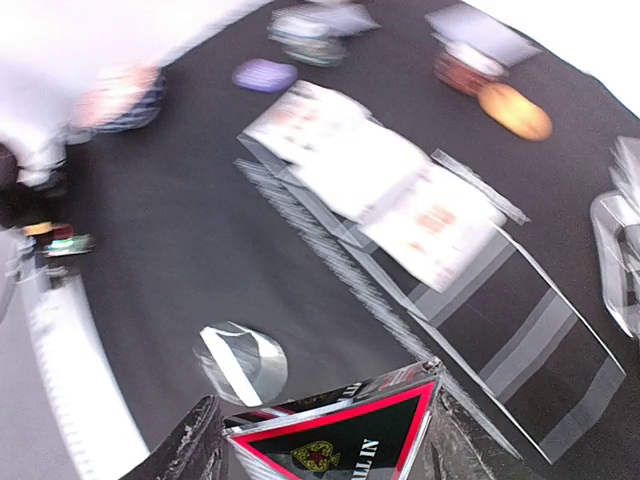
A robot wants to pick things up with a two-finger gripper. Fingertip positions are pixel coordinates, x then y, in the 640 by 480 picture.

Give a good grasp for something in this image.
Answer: [[277, 43], [343, 46]]

